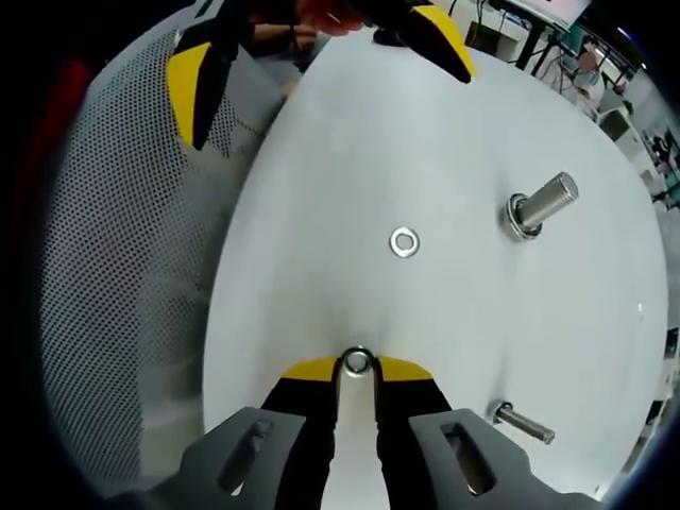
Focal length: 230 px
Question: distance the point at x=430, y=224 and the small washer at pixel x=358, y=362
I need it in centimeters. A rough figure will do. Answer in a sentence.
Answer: Between the point at x=430, y=224 and the small washer at pixel x=358, y=362, the distance is 10 cm.

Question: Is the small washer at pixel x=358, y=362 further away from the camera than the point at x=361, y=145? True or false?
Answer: false

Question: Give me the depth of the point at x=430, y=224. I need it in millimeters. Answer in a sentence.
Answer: From the lens, the point at x=430, y=224 is about 141 mm away.

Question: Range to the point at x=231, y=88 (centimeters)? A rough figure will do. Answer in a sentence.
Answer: The distance from the camera to the point at x=231, y=88 is 14 cm.

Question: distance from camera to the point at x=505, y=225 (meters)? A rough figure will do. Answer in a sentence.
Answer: From where the picture was taken, the point at x=505, y=225 is about 0.14 m away.

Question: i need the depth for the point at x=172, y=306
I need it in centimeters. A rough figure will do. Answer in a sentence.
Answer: The camera is separated from the point at x=172, y=306 by 15 cm.

